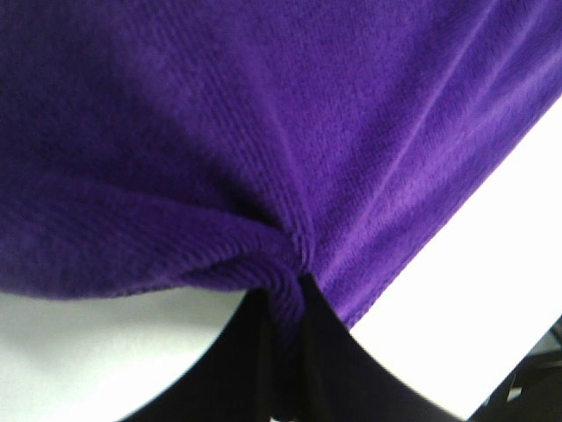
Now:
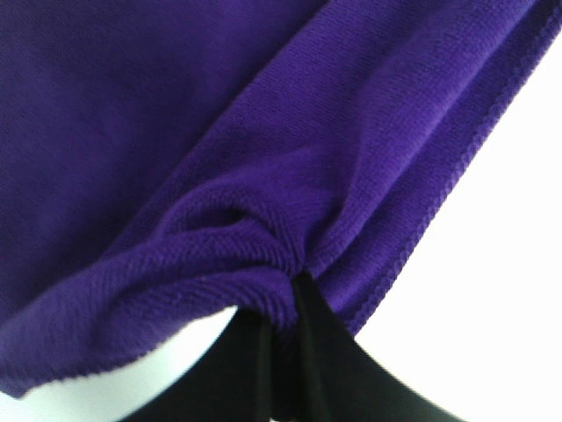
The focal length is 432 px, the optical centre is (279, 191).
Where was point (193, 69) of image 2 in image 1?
out of view
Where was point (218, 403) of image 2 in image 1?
on the gripper
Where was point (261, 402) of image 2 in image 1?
on the gripper
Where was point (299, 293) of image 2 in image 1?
on the gripper
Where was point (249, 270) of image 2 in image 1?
moved
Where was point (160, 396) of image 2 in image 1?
on the gripper
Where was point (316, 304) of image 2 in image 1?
on the gripper
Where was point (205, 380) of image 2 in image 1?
on the gripper
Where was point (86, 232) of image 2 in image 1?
out of view
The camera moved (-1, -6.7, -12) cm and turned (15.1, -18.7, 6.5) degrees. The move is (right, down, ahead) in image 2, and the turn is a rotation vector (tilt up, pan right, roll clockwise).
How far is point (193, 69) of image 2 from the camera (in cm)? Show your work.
In image 1: out of view, so can't triangulate
Depth ~ 16.5 cm
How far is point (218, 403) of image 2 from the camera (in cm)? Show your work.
In image 1: it moves with the camera, so can't triangulate
Depth ~ 6.3 cm
